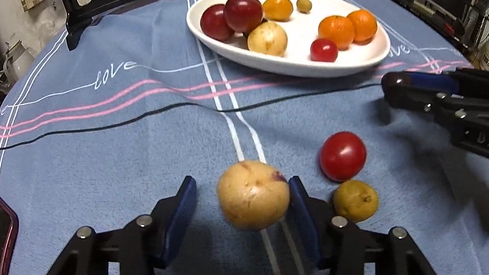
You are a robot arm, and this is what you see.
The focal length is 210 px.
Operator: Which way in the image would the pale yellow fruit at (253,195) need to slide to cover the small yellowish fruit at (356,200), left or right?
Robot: right
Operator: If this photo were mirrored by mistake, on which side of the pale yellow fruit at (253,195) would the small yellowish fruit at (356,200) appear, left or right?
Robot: left
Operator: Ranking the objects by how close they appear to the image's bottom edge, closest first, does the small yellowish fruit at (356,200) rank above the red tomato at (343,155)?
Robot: yes
